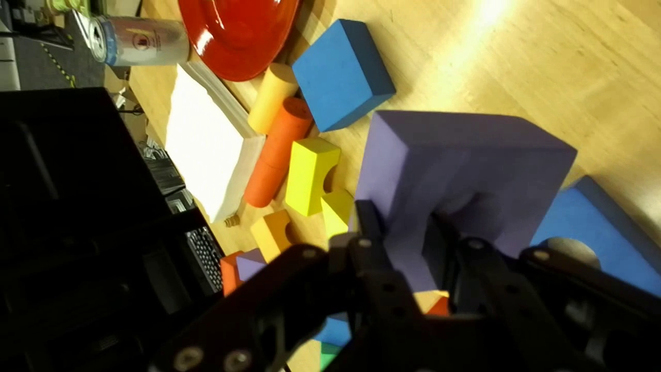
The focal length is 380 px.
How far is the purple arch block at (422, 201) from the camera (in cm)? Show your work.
Physical size ~ 8.4 cm
Edges: (354, 198), (549, 208)
Size in the image = sqrt((549 - 354)**2 + (208 - 198)**2) = 195 px
Distance = focal length * physical size / size in the image = 380 * 8.4 / 195 = 16.4 cm
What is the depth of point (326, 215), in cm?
40.0
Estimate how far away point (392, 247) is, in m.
0.157
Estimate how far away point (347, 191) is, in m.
0.424
